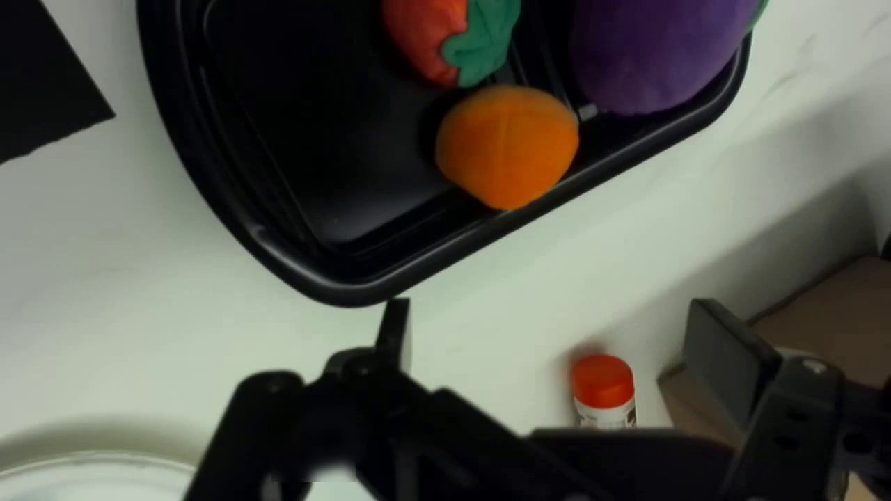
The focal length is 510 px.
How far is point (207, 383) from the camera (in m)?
0.243
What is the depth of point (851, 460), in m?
0.115
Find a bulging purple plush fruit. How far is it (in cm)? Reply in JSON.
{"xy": [654, 46], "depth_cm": 19.6}
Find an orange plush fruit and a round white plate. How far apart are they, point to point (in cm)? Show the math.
Orange plush fruit: at (509, 131), depth: about 20.3 cm
Round white plate: at (91, 475), depth: about 22.9 cm
Gap in the image plane: about 23.7 cm
Depth gap = 22.9 - 20.3 = 2.6 cm
Distance = sqrt(gap in the image plane^2 + depth gap^2) = sqrt(23.7^2 + 2.6^2) = 23.8 cm
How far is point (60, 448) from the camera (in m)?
0.231
